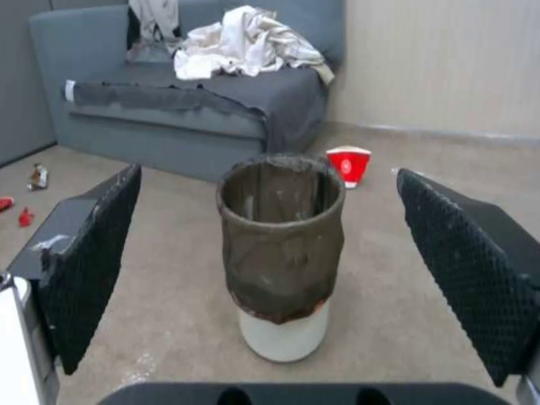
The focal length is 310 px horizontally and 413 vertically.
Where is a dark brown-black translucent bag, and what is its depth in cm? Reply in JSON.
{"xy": [282, 246], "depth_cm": 50.6}
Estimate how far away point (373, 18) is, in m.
1.46
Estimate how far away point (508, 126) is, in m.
1.33
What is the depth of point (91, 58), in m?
1.80
